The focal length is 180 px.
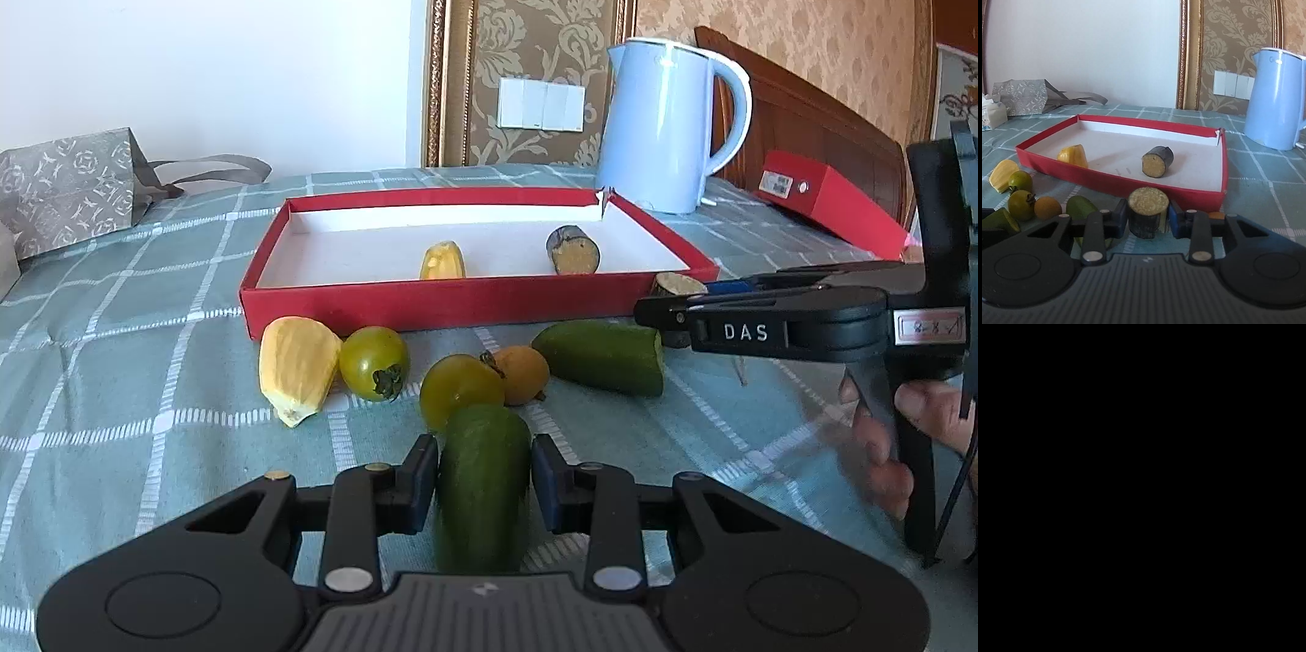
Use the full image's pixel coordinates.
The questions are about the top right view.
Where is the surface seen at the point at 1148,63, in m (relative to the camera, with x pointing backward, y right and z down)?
(-0.682, 0.018, -0.401)

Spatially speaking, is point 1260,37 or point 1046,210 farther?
point 1260,37

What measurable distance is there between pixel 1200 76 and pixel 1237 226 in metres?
0.638

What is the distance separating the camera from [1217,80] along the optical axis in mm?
588

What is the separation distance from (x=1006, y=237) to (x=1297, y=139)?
0.557 metres

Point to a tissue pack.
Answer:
[986, 117]

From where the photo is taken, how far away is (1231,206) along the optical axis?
7.96 inches

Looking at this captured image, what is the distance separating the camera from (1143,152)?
31.3cm

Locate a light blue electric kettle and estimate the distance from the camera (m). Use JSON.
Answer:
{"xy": [1283, 100], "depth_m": 0.311}

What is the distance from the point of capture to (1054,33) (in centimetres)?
66.3

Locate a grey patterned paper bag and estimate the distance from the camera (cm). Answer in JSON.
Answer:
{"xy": [1021, 101], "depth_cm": 51.8}

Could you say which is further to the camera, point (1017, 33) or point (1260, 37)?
point (1017, 33)

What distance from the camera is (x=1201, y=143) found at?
1.102ft

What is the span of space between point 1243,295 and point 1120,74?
81.0 centimetres

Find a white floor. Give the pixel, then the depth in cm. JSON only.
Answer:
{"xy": [1115, 156], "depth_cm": 30.2}

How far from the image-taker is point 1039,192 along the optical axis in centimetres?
21.9

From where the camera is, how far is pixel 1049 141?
0.333 meters

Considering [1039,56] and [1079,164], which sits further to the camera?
[1039,56]

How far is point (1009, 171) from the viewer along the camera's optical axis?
0.208 meters

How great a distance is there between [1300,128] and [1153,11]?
2.210 ft

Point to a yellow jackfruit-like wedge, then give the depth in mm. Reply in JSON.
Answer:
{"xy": [1073, 156], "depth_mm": 231}

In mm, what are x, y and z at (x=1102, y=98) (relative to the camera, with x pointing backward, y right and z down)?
(-617, -148, -224)
